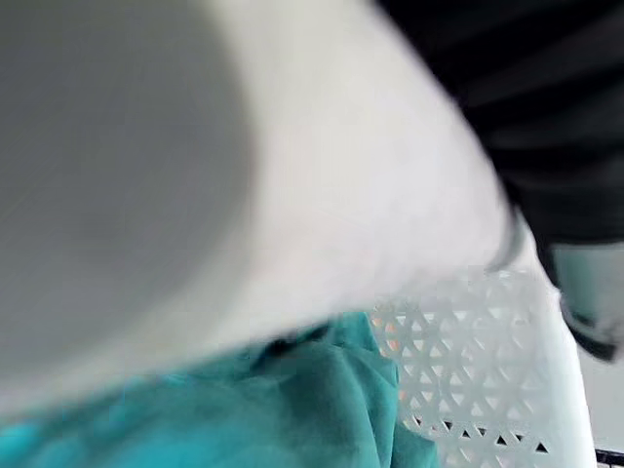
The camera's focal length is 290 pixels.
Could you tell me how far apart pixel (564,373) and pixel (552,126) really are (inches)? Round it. 5 in
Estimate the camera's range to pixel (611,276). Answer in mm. 108 mm
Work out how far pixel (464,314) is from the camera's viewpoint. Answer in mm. 181 mm
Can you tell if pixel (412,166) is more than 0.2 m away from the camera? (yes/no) no
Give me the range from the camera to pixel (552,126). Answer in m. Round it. 0.07 m
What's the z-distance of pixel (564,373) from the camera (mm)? 138 mm
